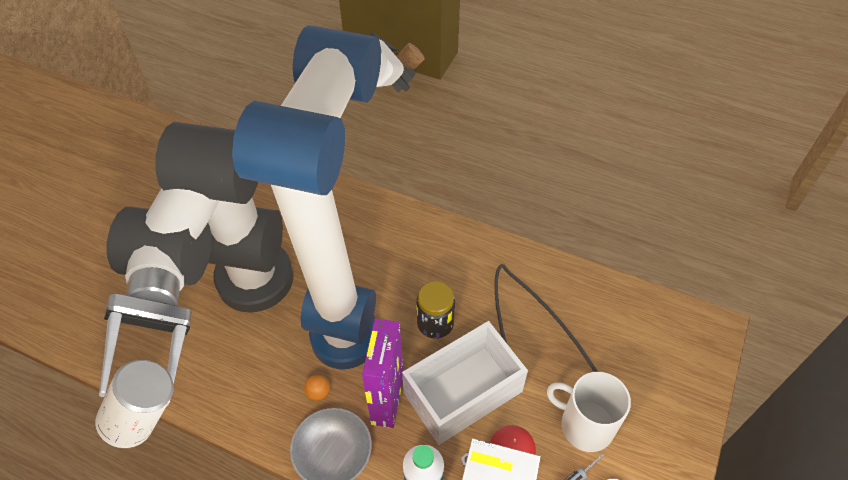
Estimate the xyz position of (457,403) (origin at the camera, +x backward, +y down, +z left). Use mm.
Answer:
(-1197, 271, -55)

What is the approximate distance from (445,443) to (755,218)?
5.387 feet

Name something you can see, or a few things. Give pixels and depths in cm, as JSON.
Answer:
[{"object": "jar", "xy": [435, 309], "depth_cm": 119.1}, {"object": "can", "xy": [134, 403], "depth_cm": 88.4}]

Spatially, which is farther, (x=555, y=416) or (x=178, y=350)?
(x=555, y=416)

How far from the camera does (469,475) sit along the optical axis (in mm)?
960

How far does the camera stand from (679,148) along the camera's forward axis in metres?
2.538

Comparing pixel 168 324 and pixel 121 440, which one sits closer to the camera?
pixel 121 440

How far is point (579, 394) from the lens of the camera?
45.77 inches

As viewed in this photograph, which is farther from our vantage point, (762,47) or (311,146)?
(762,47)

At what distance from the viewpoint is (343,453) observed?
1.149 metres

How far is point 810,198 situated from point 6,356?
2562 mm

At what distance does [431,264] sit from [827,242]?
5.202ft

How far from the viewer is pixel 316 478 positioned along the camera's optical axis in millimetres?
1117

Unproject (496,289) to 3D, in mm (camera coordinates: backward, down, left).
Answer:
(-1318, 90, -132)

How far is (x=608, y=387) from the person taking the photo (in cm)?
113.1

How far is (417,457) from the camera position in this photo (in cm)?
101.3

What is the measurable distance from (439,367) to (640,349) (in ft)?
1.165

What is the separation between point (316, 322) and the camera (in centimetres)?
114.9
